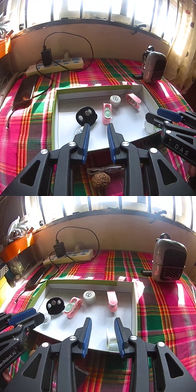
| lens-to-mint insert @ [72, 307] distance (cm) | 18.4 |
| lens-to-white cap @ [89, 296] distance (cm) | 20.2 |
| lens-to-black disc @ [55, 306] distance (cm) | 19.7 |
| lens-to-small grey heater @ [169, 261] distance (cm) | 17.6 |
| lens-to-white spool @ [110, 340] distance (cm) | 12.6 |
